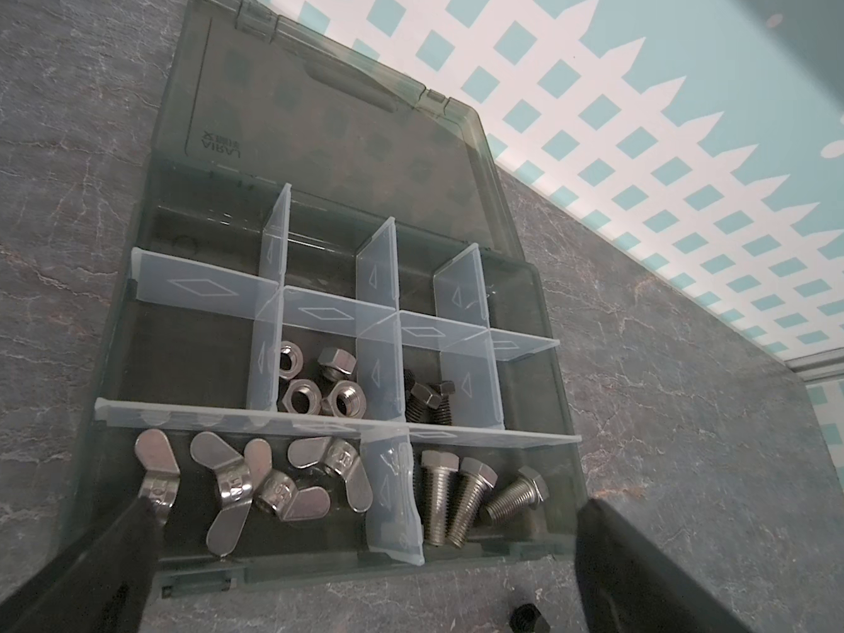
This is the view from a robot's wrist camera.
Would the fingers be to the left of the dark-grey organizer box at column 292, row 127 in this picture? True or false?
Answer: False.
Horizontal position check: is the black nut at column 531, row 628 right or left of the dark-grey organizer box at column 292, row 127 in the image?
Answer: Right.
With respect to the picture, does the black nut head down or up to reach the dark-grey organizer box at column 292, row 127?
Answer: Up.
